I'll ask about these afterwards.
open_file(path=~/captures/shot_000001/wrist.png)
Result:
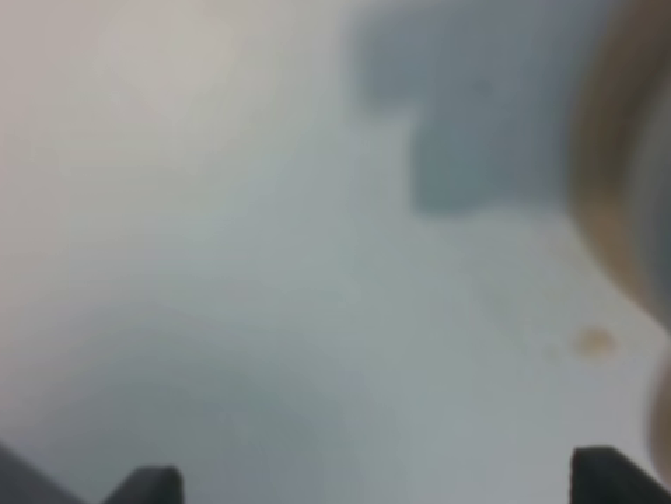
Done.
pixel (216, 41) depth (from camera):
19 cm
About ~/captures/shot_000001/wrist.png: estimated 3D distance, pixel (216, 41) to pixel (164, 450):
11 cm
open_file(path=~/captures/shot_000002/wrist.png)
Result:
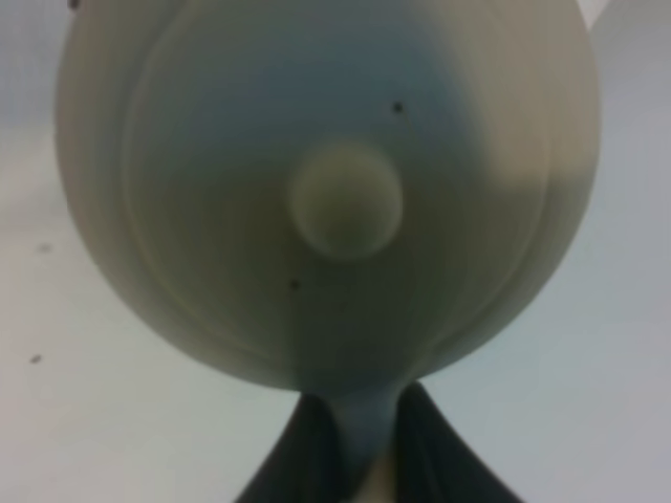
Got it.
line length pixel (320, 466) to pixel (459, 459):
2 cm
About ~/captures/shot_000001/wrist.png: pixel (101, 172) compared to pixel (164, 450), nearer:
Pixel (101, 172)
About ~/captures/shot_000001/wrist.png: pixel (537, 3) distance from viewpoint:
18 cm
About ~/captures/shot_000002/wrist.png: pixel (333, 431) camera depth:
10 cm
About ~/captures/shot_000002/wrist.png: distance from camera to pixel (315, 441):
9 cm
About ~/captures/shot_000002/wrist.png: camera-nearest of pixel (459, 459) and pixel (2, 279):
Pixel (459, 459)
